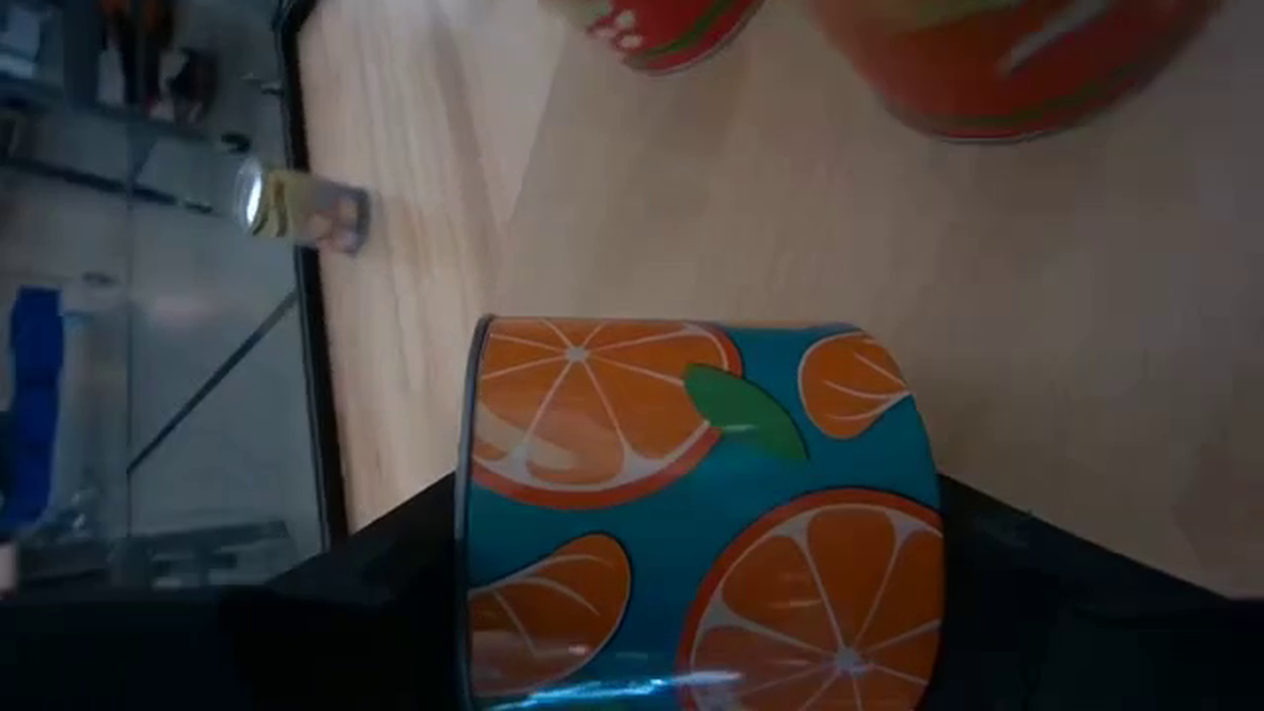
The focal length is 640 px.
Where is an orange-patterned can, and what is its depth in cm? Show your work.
Position in the image: (704, 516)
Edge pixels: (457, 513), (939, 513)
Span in the image = 939 - 457 = 482 px
Physical span: about 5.7 cm
Depth = focal length * physical span / span in the image = 640 * 5.7 / 482 = 7.6 cm
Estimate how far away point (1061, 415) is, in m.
0.13
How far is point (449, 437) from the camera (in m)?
0.50
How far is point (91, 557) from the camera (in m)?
2.33
